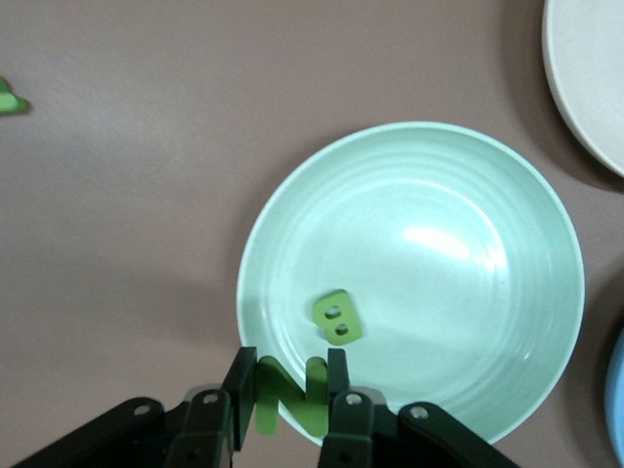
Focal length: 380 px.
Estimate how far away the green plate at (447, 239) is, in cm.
21.6
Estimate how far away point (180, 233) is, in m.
0.225
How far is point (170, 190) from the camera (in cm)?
22.3
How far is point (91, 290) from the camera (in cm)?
22.5
